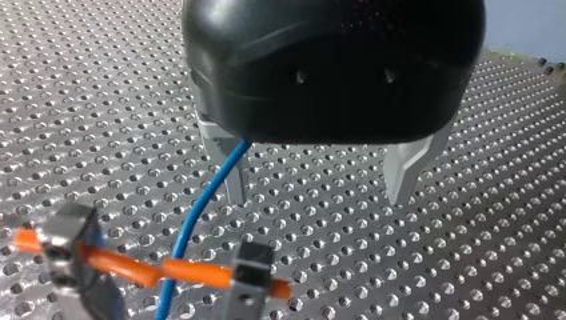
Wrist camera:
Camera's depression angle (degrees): 39
